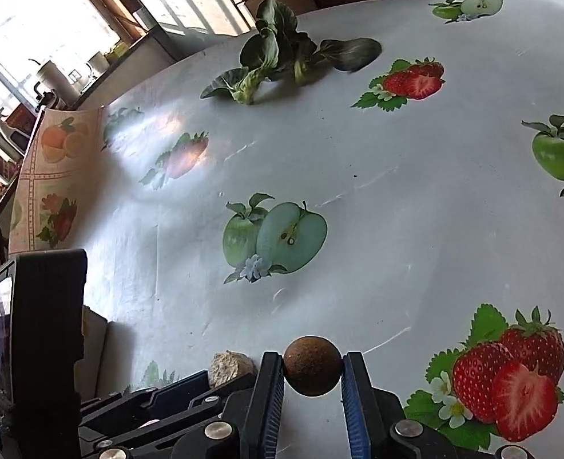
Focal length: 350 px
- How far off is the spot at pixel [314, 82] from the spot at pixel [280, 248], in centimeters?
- 20.0 cm
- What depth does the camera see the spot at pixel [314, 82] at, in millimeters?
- 359 mm
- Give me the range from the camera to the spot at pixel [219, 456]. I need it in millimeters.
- 66 mm
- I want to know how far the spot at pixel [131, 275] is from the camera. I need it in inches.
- 13.6 in
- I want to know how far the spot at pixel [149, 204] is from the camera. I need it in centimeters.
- 37.5 cm
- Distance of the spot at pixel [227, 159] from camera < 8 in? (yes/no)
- no
